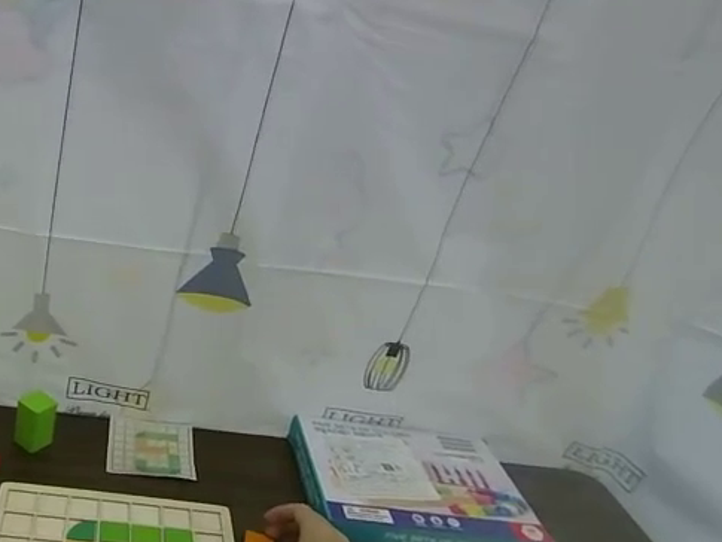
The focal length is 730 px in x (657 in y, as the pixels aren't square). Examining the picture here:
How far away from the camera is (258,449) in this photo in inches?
33.13

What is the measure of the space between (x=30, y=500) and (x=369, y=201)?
451 mm

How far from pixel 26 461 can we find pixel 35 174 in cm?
33.2

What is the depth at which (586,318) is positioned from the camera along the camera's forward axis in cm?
84.2

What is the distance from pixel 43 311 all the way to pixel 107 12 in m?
0.336

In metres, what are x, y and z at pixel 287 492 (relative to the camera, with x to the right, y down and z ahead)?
(-0.075, 0.254, 0.772)

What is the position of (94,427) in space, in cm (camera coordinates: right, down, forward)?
(-29.1, 19.7, 78.3)

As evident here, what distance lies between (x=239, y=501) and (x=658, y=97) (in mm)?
557

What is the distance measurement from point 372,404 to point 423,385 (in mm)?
60

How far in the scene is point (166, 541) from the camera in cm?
65.3

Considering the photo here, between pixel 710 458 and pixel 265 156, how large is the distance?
0.558m

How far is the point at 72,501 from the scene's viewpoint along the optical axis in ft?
2.183

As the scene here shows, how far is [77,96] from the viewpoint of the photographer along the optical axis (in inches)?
23.62

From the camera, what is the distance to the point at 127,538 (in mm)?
641

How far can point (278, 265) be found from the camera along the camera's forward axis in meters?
0.723

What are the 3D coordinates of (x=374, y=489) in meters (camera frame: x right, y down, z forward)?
(0.011, 0.241, 0.769)

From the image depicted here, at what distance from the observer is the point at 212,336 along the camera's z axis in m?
0.758

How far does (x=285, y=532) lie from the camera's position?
68.2 cm
